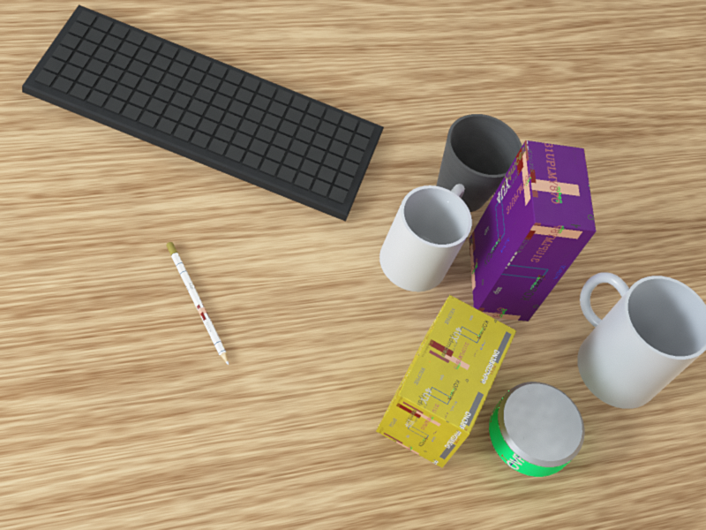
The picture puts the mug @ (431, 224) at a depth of 42.5 inches.
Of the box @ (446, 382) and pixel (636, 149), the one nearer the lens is the box @ (446, 382).
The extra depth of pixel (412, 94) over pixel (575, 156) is 9.0 inches.
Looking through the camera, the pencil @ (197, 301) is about 39.4 inches away.
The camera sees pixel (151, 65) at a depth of 44.3 inches.
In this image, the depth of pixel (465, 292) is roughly 42.5 inches.
